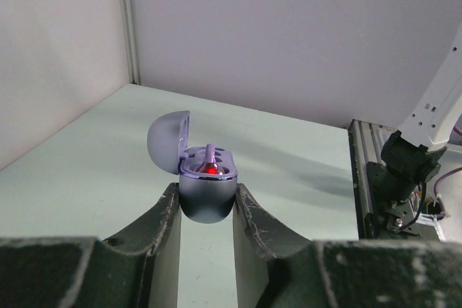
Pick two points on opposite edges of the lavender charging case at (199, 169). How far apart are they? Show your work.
Real size ~ 5.5 cm
Edge pixels: (165, 114), (227, 215)
Size in pixels = sqrt((227 - 165)**2 + (215 - 114)**2) = 119 px
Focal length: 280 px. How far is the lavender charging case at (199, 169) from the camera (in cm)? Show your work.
Depth = focal length * real size / size in pixels = 280 * 5.5 / 119 = 12.9 cm
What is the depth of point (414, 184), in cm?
51.2
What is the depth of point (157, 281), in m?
0.063
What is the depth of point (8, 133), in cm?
57.1
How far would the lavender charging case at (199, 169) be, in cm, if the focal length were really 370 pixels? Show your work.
Depth = focal length * real size / size in pixels = 370 * 5.5 / 119 = 17.1 cm
